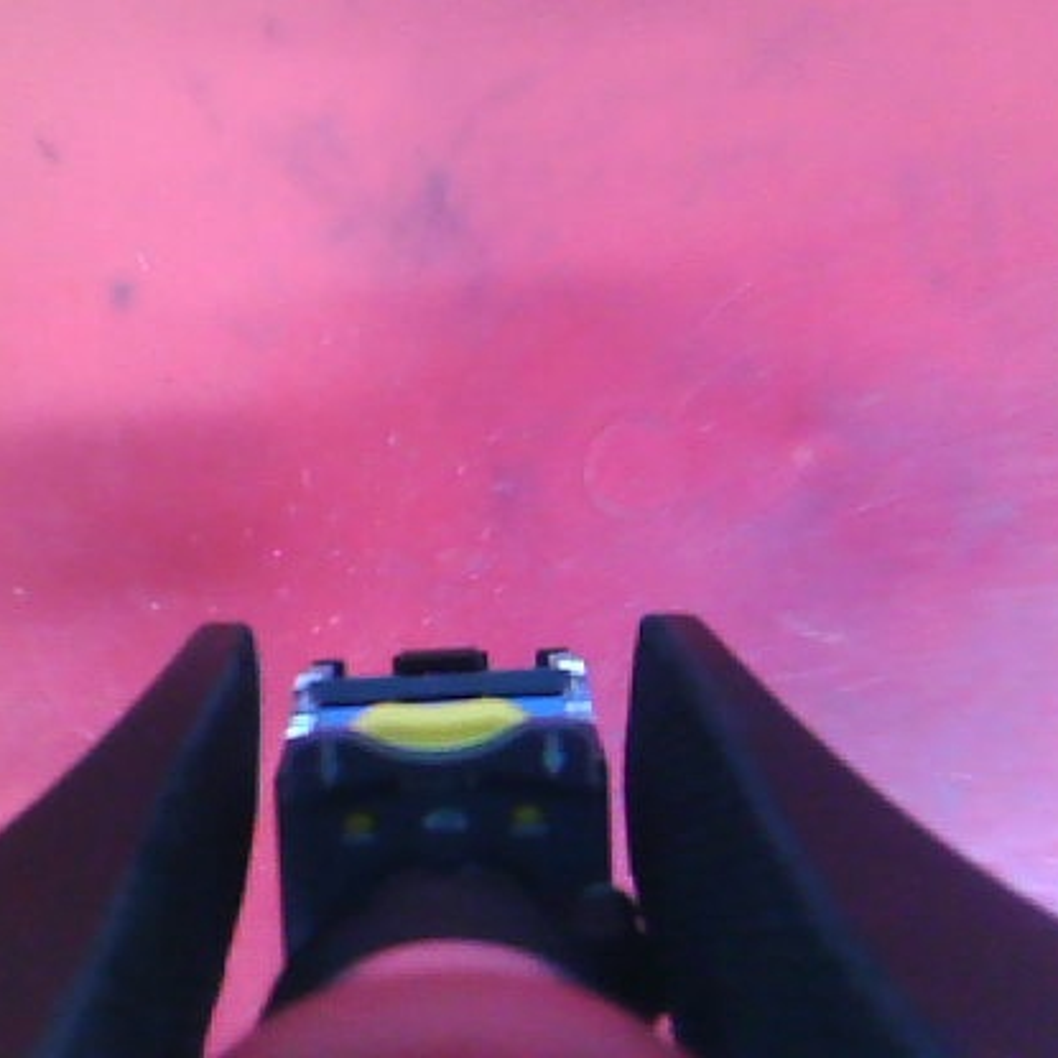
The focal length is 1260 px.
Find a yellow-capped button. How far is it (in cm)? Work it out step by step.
Location: (406, 725)
Opposite edges: (355, 729), (526, 721)
Span in the image = √((526 - 355)² + (729 - 721)²) = 171 px
True span ≈ 1.4 cm
Distance from the camera = focal length · true span / span in the image = 1260 · 1.4 / 171 = 10.3 cm
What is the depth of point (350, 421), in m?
0.20
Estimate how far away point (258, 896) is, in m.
0.19
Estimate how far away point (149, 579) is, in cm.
19.4
